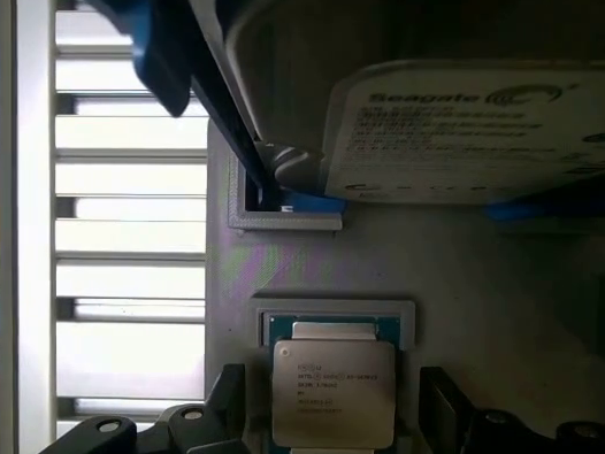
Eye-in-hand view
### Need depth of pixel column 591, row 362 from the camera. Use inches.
Approximately 6.4in.

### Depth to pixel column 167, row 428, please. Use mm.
Somewhere near 100mm.

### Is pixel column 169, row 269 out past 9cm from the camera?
yes

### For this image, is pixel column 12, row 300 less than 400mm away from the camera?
yes

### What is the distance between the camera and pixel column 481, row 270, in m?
Depth: 0.164m.

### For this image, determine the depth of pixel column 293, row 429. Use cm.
Looks like 15.1cm.

